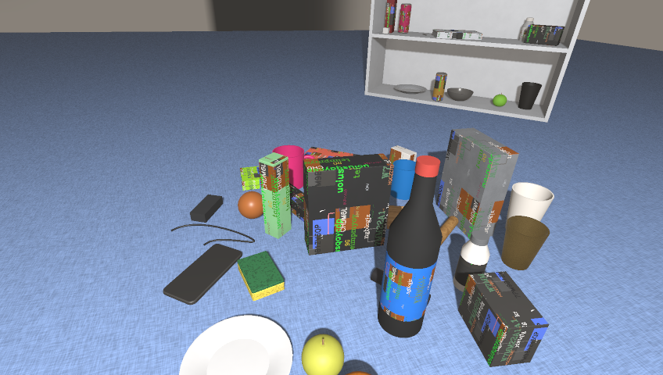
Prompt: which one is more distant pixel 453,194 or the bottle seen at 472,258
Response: pixel 453,194

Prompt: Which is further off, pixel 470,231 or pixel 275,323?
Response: pixel 470,231

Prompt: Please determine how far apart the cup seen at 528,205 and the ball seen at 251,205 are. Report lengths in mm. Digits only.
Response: 617

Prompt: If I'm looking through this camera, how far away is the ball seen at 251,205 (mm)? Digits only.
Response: 798

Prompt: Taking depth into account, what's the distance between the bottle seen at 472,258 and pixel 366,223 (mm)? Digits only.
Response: 215

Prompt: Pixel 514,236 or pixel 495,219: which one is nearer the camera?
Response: pixel 514,236

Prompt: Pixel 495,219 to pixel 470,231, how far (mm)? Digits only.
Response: 60

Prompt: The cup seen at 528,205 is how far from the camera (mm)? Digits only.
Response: 747

